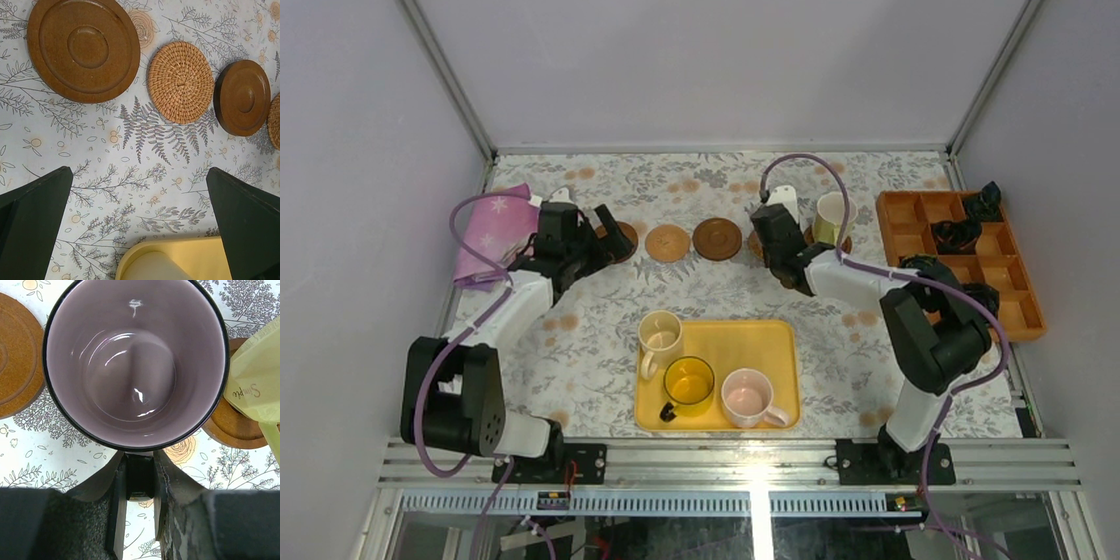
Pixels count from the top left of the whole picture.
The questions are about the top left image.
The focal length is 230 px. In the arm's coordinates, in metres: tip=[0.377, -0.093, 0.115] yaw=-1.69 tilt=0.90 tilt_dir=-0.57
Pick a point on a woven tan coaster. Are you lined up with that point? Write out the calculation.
Woven tan coaster: at (180, 82)
Spot straight below the gripper: (92, 153)
Gap right in the picture ≈ 0.106 m
Gap up in the picture ≈ 0.081 m
Picture right, in the arm's axes = (cos(yaw), sin(yaw)) = (cos(-1.69), sin(-1.69)) = (-0.119, -0.993)
Picture up, in the arm's axes = (-sin(yaw), cos(yaw)) = (0.993, -0.119)
Move = gap right · picture right + gap up · picture up = 0.106 · (-0.119, -0.993) + 0.081 · (0.993, -0.119) = (0.068, -0.115) m
Target = tip + move = (0.377, -0.093) + (0.068, -0.115) = (0.445, -0.208) m
Distance to move = √(0.068² + (-0.115)²) = 0.134 m
Lined up (within 0.02 m)? 0.134 ≥ 0.02, so no
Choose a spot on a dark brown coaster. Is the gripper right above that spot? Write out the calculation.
Dark brown coaster: at (83, 48)
Spot straight below the gripper: (92, 153)
Gap right in the picture ≈ -0.011 m
Gap up in the picture ≈ 0.104 m
Picture right, in the arm's axes = (cos(yaw), sin(yaw)) = (cos(-1.69), sin(-1.69)) = (-0.119, -0.993)
Picture up, in the arm's axes = (-sin(yaw), cos(yaw)) = (0.993, -0.119)
Move = gap right · picture right + gap up · picture up = -0.011 · (-0.119, -0.993) + 0.104 · (0.993, -0.119) = (0.105, -0.001) m
Target = tip + move = (0.377, -0.093) + (0.105, -0.001) = (0.482, -0.094) m
Distance to move = √(0.105² + (-0.001)²) = 0.105 m
Lined up (within 0.02 m)? 0.105 ≥ 0.02, so no
